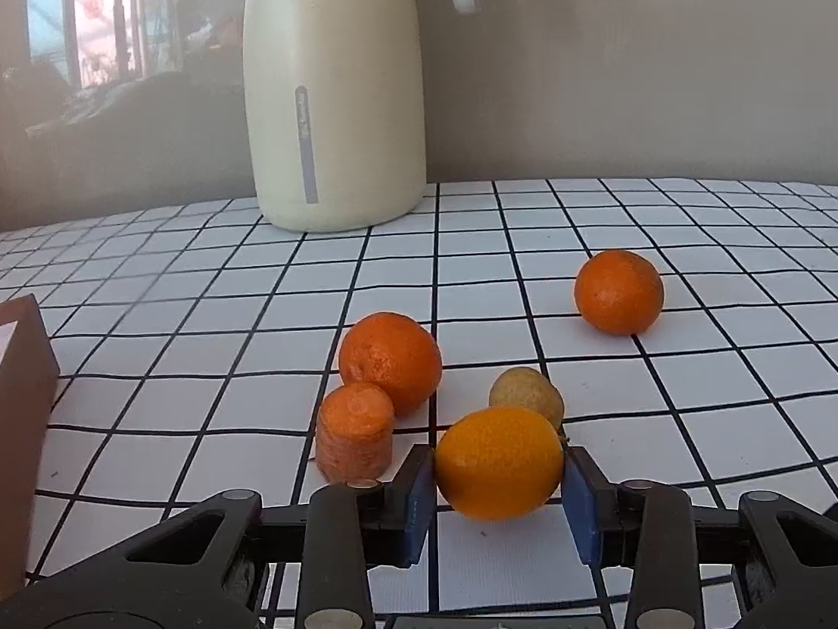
Sliding the mandarin at (620, 290) straight sideways out of the frame, which way is the shorter trip, left or right?
=> right
After a vertical flip (top swapped with bottom), which half of the image would the mandarin at (620, 290) be in, right or left?
=> right
If this photo were flipped upside down, would the cream thermal jug appear above the mandarin at (620, 290)?
=> no
Working up from the photo's lower edge, would the cream thermal jug be met later than the mandarin at (620, 290)?
=> yes
